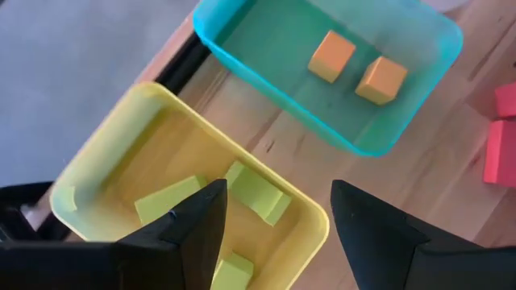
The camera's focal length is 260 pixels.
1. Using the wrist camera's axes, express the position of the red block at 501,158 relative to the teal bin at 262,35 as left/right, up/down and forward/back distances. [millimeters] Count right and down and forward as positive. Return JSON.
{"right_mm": 223, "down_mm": 125, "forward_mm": -25}
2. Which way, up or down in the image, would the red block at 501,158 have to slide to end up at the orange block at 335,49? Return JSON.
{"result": "up"}
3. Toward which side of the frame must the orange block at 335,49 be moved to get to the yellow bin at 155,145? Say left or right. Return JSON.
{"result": "left"}
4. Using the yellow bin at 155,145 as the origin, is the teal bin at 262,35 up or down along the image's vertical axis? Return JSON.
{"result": "up"}
